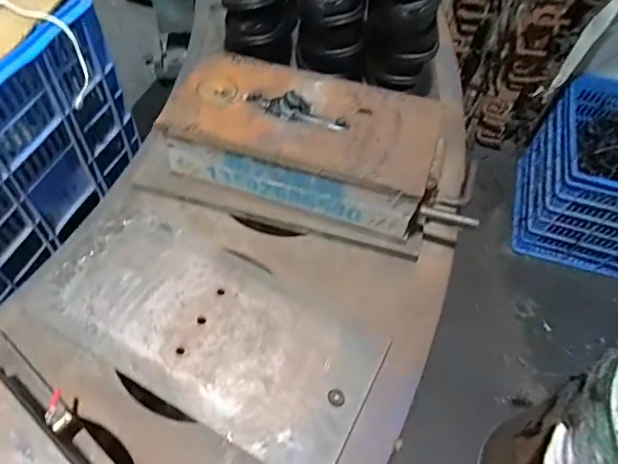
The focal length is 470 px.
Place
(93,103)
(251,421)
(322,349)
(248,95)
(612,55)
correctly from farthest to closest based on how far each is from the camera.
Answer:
(612,55) > (93,103) > (248,95) > (322,349) > (251,421)

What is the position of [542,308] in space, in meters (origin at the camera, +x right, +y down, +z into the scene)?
(0.634, 0.213, 1.342)

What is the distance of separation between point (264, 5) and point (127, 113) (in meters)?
0.347

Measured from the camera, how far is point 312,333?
61.7 cm

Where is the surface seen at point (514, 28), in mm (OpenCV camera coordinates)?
(562, -560, 1379)

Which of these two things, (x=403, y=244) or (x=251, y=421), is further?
(x=403, y=244)

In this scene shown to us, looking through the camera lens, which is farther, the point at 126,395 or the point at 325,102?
the point at 325,102

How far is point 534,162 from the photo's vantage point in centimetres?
140.1

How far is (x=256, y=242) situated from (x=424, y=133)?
11.33 inches

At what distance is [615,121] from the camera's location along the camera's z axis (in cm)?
125.2

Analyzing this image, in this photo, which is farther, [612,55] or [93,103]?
[612,55]

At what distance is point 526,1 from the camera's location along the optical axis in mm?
1318

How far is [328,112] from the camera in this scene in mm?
700

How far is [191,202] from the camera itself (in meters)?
0.739

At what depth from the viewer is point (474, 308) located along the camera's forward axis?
140.3cm

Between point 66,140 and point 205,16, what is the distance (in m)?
0.433

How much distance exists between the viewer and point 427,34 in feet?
2.608

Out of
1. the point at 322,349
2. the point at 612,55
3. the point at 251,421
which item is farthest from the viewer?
the point at 612,55

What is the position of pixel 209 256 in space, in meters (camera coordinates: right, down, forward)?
(-0.145, 0.035, 0.663)

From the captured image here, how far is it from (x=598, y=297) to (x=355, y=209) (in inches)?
38.63

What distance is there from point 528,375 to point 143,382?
1108mm

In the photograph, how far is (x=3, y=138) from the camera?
2.088 feet

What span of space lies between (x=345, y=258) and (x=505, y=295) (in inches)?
33.46
